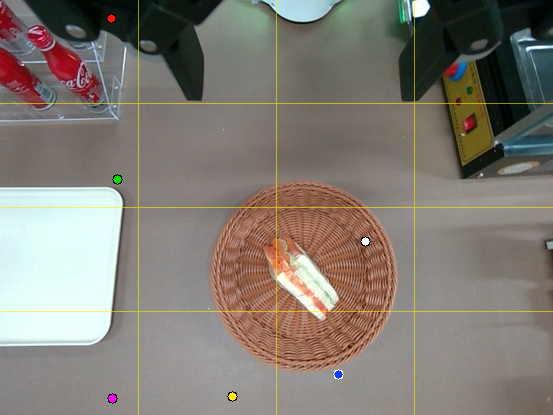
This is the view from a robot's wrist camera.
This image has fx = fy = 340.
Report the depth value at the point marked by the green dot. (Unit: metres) It's about 0.614 metres away.
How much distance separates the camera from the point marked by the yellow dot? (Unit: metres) Estimated at 0.530 metres.
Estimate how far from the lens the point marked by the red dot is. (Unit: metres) It's 0.099 metres away.
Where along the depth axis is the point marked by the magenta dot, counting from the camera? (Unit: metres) Close to 0.525 metres.
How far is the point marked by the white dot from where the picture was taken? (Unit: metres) It's 0.570 metres away.
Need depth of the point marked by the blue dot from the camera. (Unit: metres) About 0.542 metres from the camera.
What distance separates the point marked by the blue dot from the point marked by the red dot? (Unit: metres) It comes to 0.575 metres.
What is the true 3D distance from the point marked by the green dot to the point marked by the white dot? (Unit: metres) I'd say 0.460 metres.
